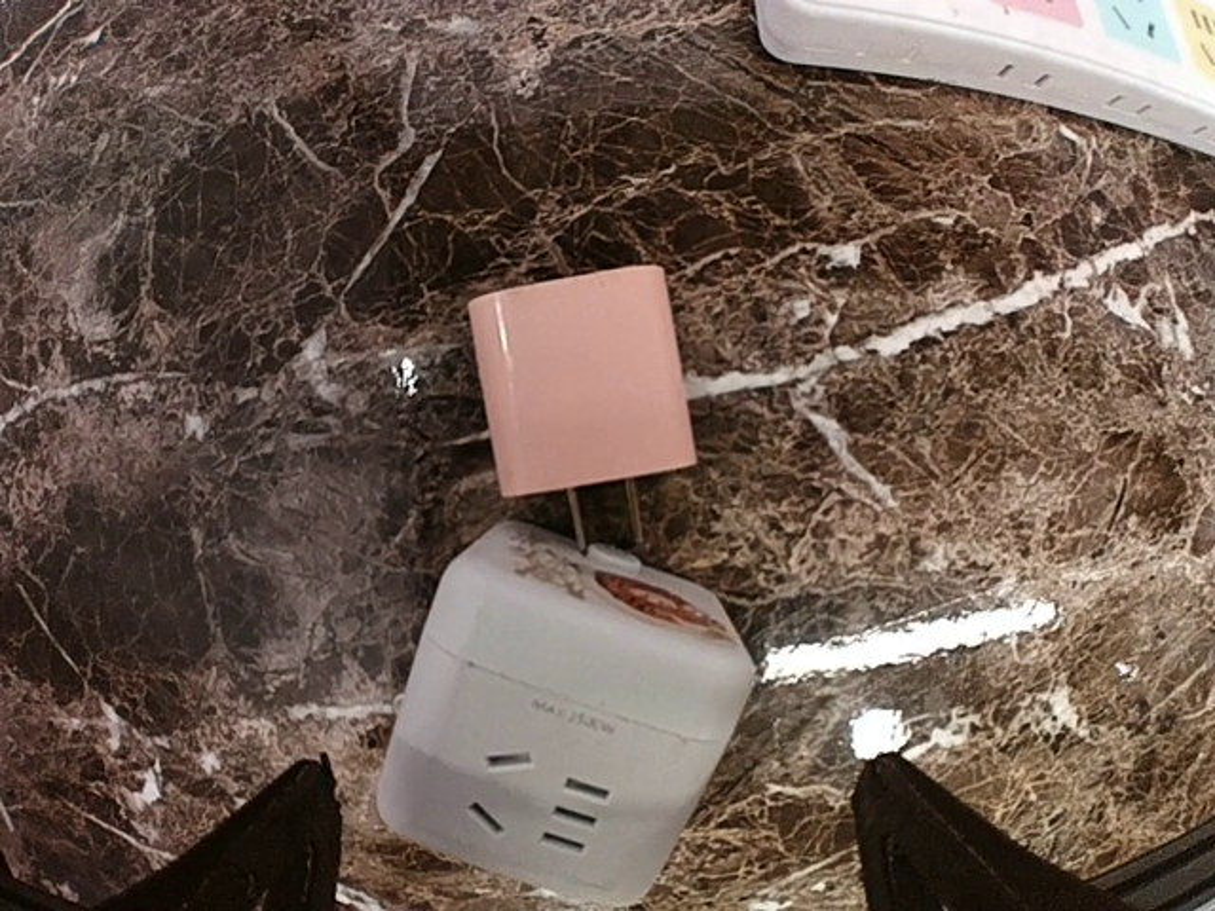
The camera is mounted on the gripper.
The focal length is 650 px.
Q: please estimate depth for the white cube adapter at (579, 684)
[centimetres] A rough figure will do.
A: 10cm
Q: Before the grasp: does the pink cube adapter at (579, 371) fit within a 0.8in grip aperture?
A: No
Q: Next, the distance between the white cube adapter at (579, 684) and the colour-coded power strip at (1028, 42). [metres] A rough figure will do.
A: 0.18m
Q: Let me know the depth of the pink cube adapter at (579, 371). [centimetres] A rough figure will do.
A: 13cm
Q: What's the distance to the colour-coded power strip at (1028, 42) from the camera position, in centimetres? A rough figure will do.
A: 12cm
